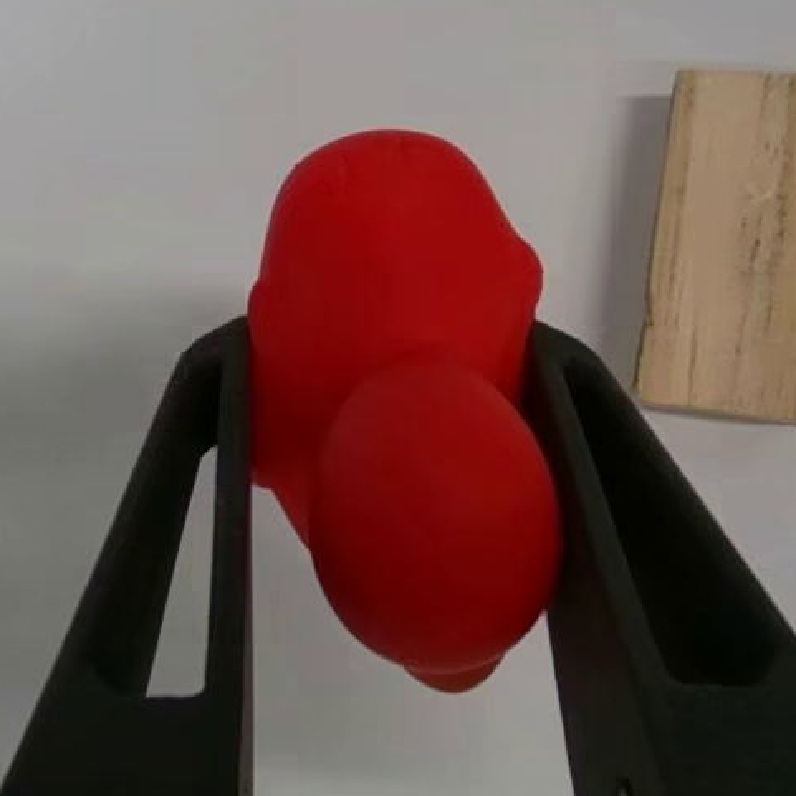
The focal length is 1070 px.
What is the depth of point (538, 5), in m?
0.22
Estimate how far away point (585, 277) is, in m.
0.21
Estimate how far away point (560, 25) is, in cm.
21.8
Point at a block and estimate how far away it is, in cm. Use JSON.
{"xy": [757, 138], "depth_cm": 18.9}
